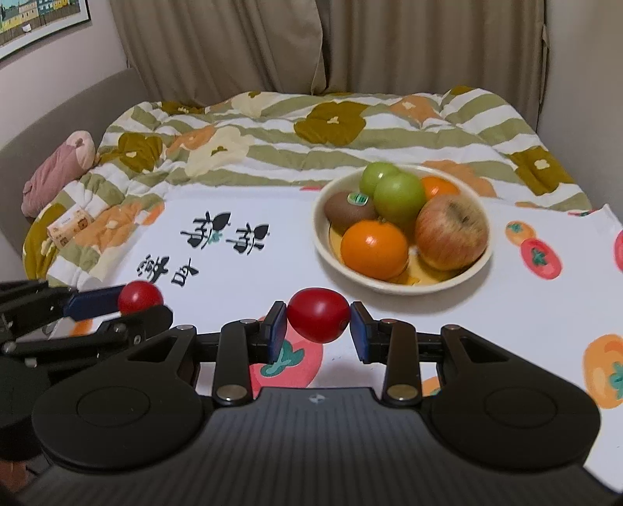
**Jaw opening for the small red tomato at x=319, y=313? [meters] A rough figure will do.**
about 0.03 meters

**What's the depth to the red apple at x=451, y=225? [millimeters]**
about 227 millimeters

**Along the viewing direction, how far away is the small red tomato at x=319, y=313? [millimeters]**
about 133 millimeters

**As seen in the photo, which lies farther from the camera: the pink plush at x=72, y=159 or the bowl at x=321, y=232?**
the pink plush

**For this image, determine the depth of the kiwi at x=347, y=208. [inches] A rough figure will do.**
about 12 inches

